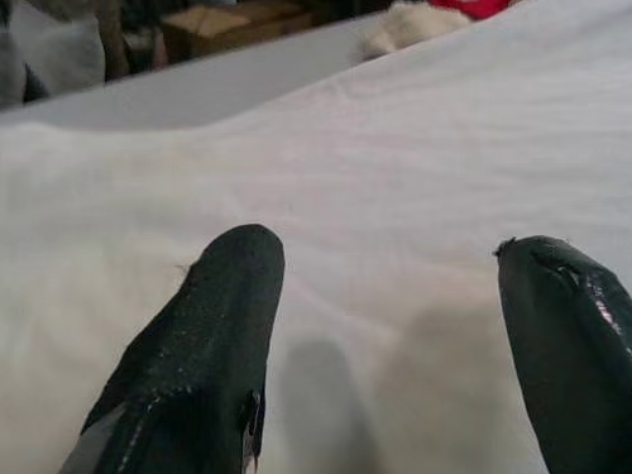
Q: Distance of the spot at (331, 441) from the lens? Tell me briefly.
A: Seen from the camera, the spot at (331, 441) lies at a depth of 119 millimetres.
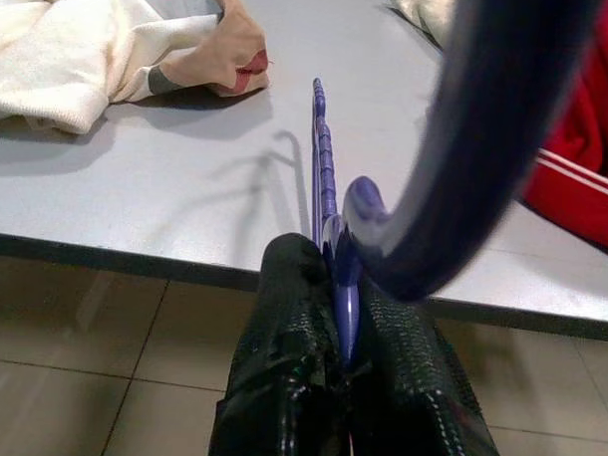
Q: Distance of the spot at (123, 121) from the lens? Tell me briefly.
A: Seen from the camera, the spot at (123, 121) lies at a depth of 262 millimetres.
